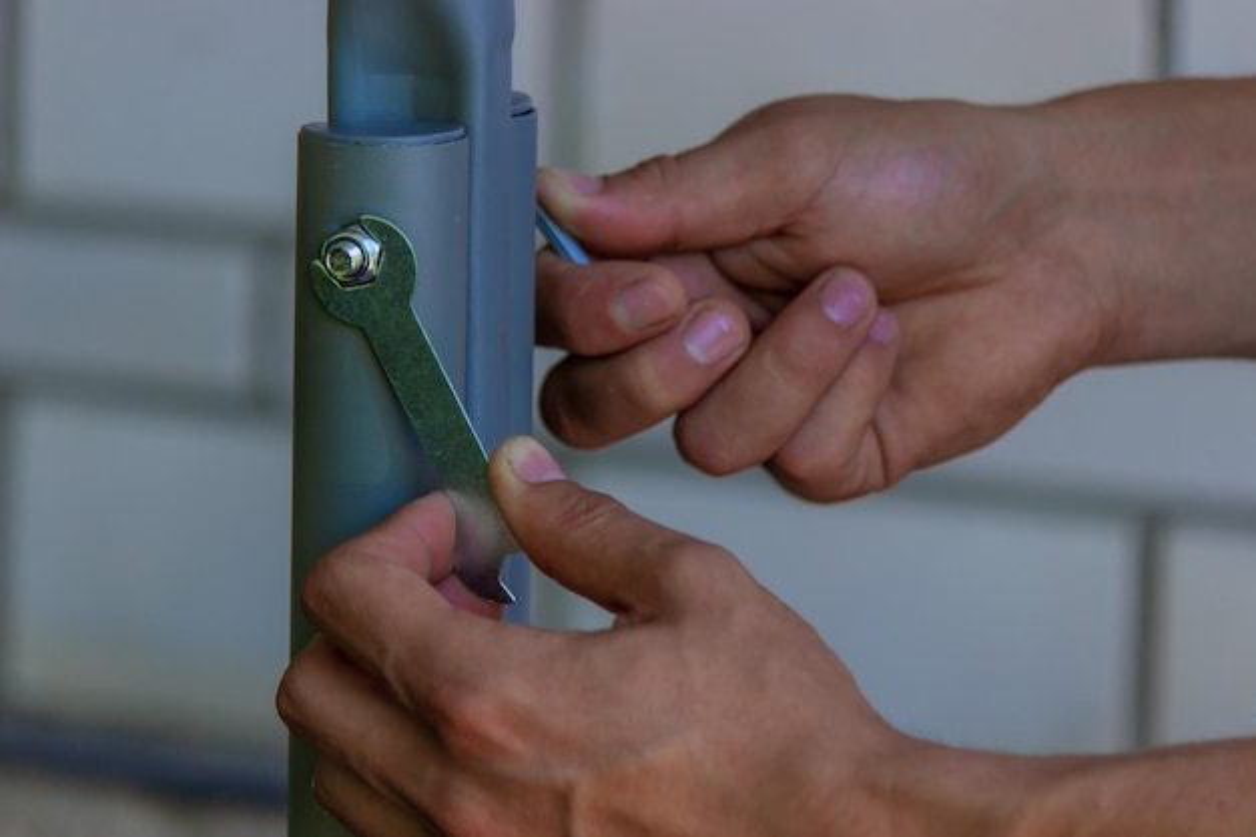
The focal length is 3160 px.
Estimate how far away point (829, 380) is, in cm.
98.1
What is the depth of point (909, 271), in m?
0.99
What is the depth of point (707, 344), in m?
0.95
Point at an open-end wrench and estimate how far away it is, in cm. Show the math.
Pixel: (420, 384)
Endpoints: (348, 227), (512, 601)
Size in the image = sqrt((512 - 348)^2 + (601 - 227)^2) = 408 px
Real size ≈ 9.6 cm
Depth = focal length * real size / size in the image = 3160 * 9.6 / 408 = 74.4 cm
